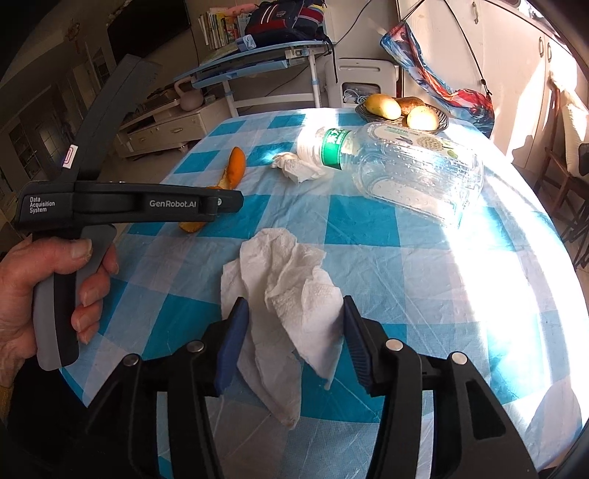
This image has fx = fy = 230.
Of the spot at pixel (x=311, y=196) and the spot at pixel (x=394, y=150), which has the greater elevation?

the spot at pixel (x=394, y=150)

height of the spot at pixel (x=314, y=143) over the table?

36 mm

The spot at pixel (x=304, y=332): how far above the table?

19 mm

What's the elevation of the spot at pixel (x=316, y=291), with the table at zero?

22 mm

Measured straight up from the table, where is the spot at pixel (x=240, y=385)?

0 mm

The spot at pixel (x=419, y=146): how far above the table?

55 mm

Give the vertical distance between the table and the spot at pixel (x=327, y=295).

21 mm

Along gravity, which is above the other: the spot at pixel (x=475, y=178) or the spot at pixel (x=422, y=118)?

the spot at pixel (x=475, y=178)

